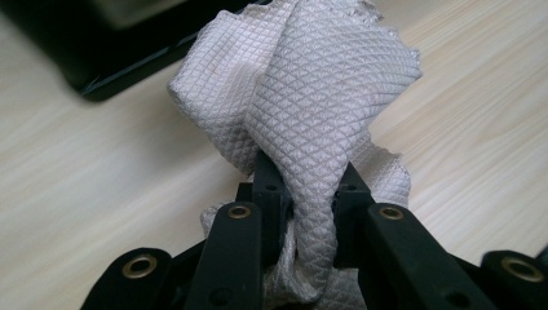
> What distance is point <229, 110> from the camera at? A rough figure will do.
It's roughly 96 mm from the lens.
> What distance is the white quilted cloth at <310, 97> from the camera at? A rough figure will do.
It's roughly 85 mm from the lens.
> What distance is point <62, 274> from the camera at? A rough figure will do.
It's roughly 139 mm from the lens.
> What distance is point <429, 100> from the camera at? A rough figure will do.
It's roughly 189 mm from the lens.
